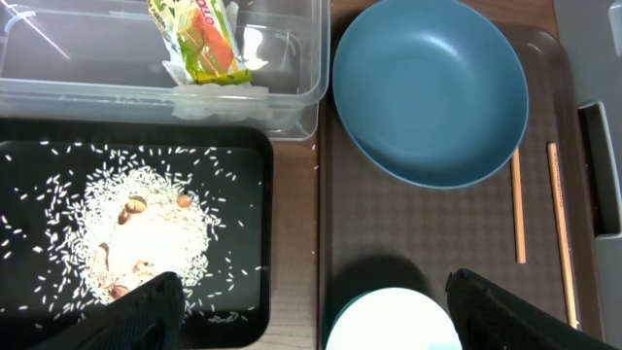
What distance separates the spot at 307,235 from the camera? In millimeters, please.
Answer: Around 315mm
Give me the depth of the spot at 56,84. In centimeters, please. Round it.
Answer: Around 21cm
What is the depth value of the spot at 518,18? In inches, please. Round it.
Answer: Around 16in
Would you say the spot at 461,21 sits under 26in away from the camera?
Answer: Yep
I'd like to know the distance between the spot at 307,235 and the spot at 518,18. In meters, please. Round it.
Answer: Around 0.38m
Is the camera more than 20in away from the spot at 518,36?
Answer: Nope
